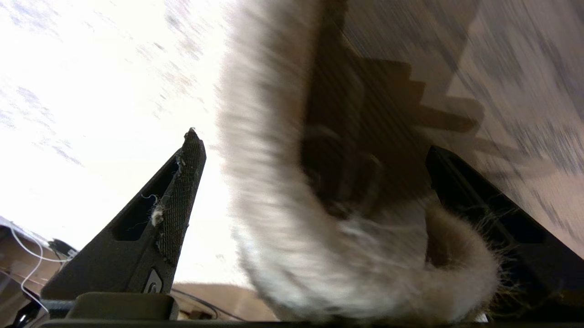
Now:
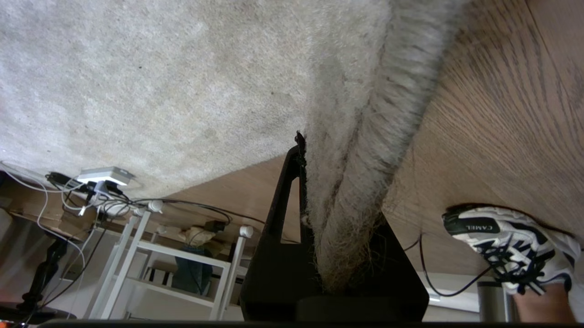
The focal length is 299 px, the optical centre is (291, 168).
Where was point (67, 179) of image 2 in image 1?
[68, 249]
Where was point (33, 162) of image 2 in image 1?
[42, 230]
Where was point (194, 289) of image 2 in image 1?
out of view
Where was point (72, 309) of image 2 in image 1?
out of view
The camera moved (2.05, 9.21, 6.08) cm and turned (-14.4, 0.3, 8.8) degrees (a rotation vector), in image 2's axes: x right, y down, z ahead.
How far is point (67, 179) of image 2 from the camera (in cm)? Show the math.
Match in image 1: (68, 249)
Lens distortion: small
Corrected for the turn = (68, 249) rotated by (14.4, -0.3, -8.8) degrees = (85, 204)
Parallax in y = 204 - 179 = 25 px
Pixels from centre = 204 - 168 = 36 px
Depth = (focal length × move down - pixels from centre × move ahead) / parallax = (299 × 9.21 - 36 × 6.08) / 25 = (2753.79 - 218.88) / 25 = 2534.91 / 25 = 101.4 cm
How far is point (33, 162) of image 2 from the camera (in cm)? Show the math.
Match in image 1: (42, 230)
Lens distortion: small
Corrected for the turn = (42, 230) rotated by (14.4, -0.3, -8.8) degrees = (54, 191)
Parallax in y = 191 - 162 = 29 px
Pixels from centre = 191 - 168 = 23 px
Depth = (focal length × move down - pixels from centre × move ahead) / parallax = (299 × 9.21 - 23 × 6.08) / 29 = (2753.79 - 139.84) / 29 = 2613.95 / 29 = 90.1 cm
